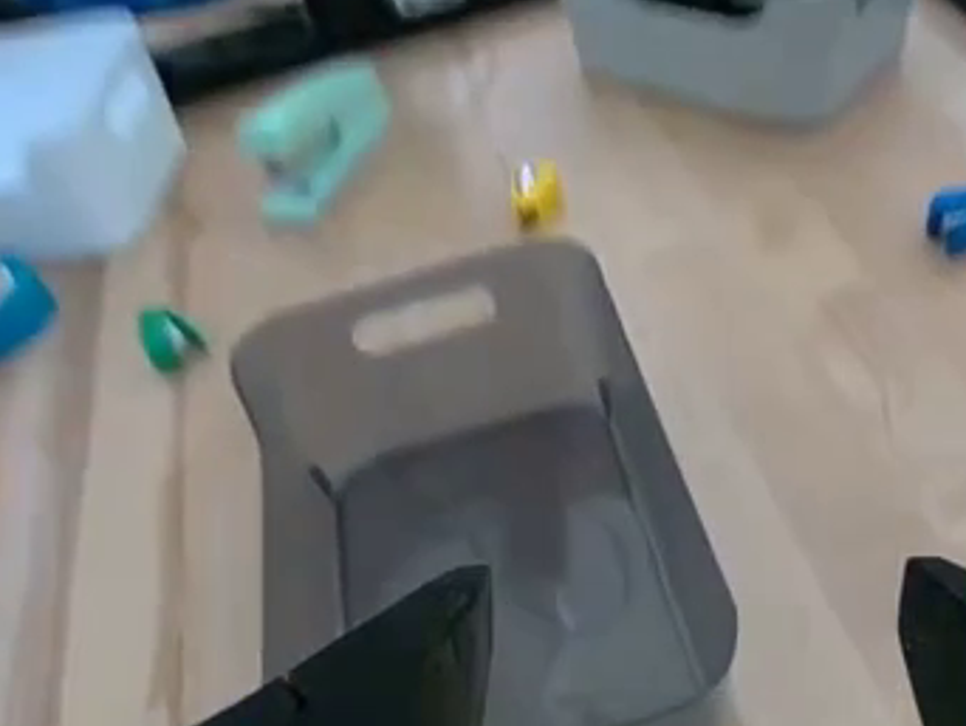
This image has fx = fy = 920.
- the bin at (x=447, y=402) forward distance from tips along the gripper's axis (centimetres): 26.9
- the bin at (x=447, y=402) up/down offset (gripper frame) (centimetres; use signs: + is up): -6.4
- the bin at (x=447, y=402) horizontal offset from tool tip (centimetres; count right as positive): -7.7
